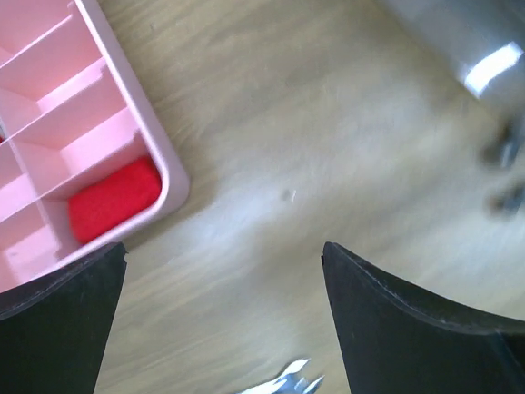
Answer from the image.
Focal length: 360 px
[request] If you ran np.flipud on the photo, which side would the pink tray at (x=37, y=50) appear on, left or right?
[reply] left
[request] Would pulling the pink tray at (x=37, y=50) to the left bring it closer to the centre of the photo?
[reply] no
